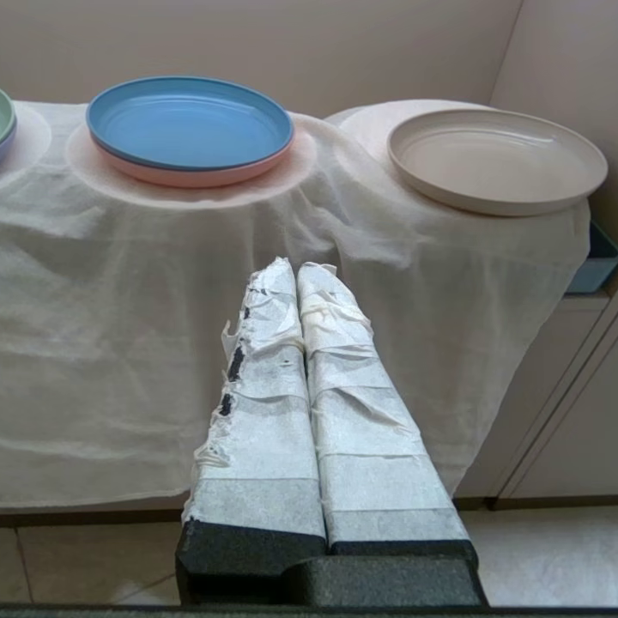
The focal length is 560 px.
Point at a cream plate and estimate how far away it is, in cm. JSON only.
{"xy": [497, 160], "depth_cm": 55.5}
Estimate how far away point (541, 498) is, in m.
0.785
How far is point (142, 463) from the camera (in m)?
0.520
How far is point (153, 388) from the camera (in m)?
0.495
